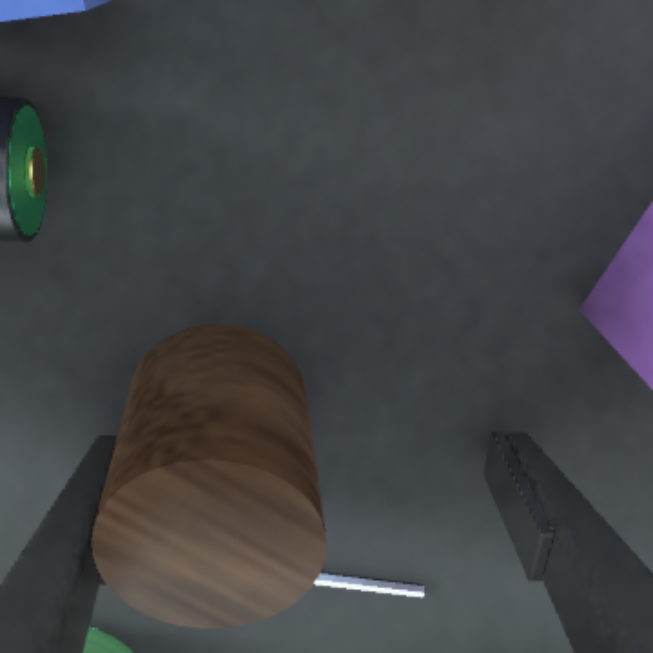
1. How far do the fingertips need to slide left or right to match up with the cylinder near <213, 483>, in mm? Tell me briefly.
17 millimeters to the left, roughly.
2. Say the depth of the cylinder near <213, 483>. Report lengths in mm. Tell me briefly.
Roughly 96 millimeters.
